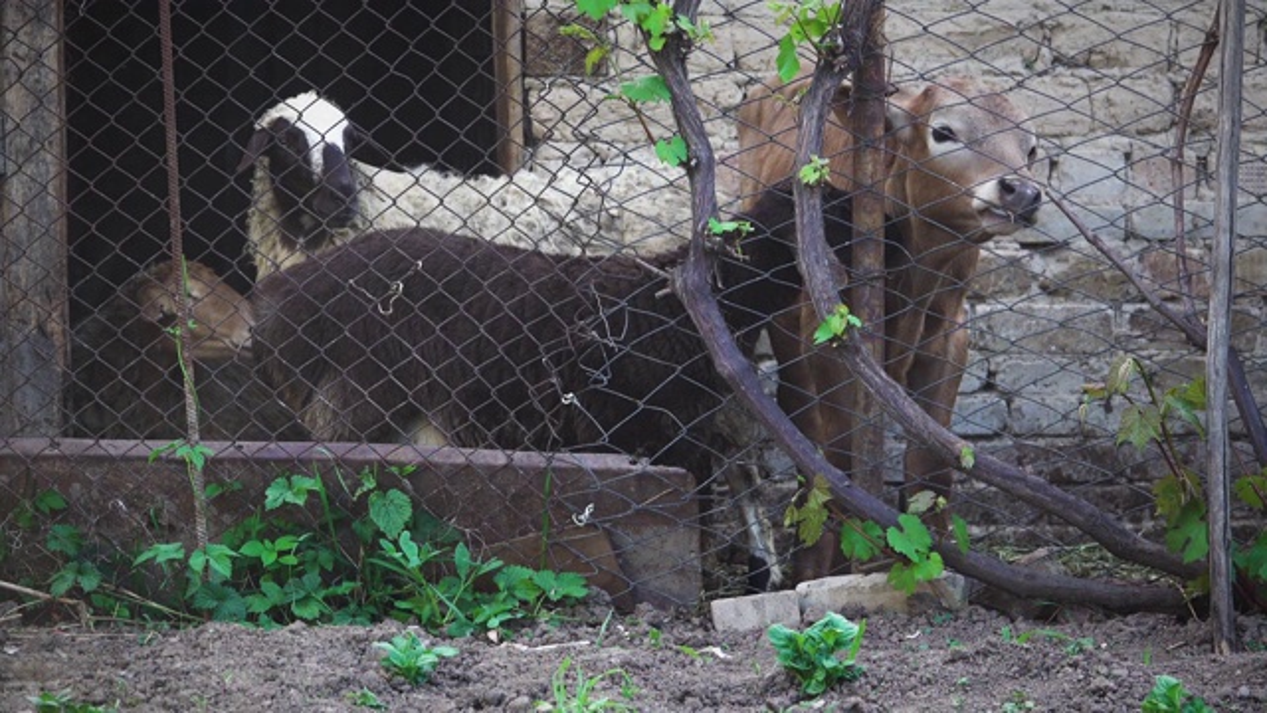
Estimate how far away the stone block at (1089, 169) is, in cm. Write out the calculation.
Opposite edges: (1051, 170), (1129, 171)
Real size ≈ 29.0 cm
Apparent size = sqrt((1129 - 1051)^2 + (171 - 170)^2) = 78 px
Focal length ≈ 3200 px
Depth = focal length * real size / apparent size = 3200 * 29.0 / 78 = 1189.7 cm
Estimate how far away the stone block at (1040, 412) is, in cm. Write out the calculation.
Opposite edges: (1006, 419), (1081, 416)
Real size ≈ 27.6 cm
Apparent size = sqrt((1081 - 1006)^2 + (419 - 416)^2) = 75 px
Depth = focal length * real size / apparent size = 3200 * 27.6 / 75 = 1177.6 cm
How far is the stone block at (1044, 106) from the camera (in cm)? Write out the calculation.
Opposite edges: (1006, 93), (1090, 93)
Real size ≈ 31.1 cm
Apparent size = 1090 - 1006 = 84 px
Depth = focal length * real size / apparent size = 3200 * 31.1 / 84 = 1184.8 cm
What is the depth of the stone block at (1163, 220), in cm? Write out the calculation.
Opposite edges: (1126, 222), (1213, 219)
Real size ≈ 32.3 cm
Apparent size = sqrt((1213 - 1126)^2 + (222 - 219)^2) = 87 px
Depth = focal length * real size / apparent size = 3200 * 32.3 / 87 = 1188.0 cm
